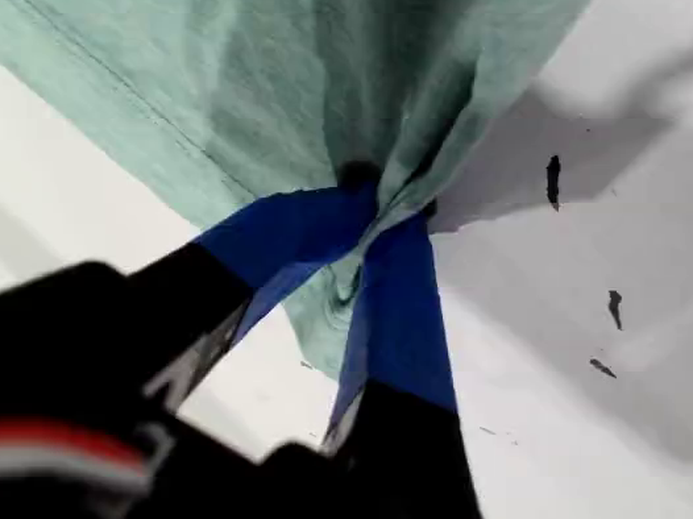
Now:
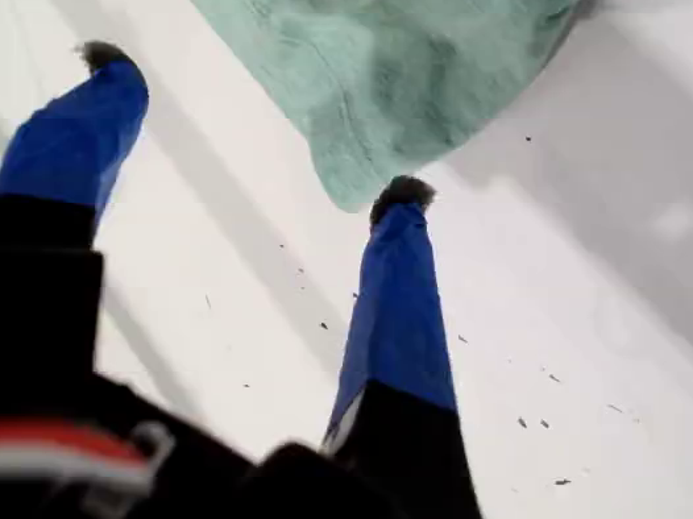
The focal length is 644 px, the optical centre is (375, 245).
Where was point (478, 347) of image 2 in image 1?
[273, 362]
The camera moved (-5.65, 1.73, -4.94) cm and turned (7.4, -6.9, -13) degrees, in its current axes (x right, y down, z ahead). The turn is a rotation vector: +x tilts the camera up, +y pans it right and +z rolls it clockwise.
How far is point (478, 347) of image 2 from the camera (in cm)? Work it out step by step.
Match in image 1: (273, 362)
Lens distortion: small
Without the rotation = (273, 362) rotated by (-7.4, 6.9, 13) degrees = (315, 430)
Disparity in x = 315 - 478 = -163 px
Pixels from centre = 315 - 375 = -60 px
Depth = (focal length · move right - pixels from centre · move ahead) / disparity = (644 · (-5.65) - (-60) · (-4.94)) / (-163) = (-3638.6 - 296.4) / (-163) = -3935 / (-163) = 24.1 cm
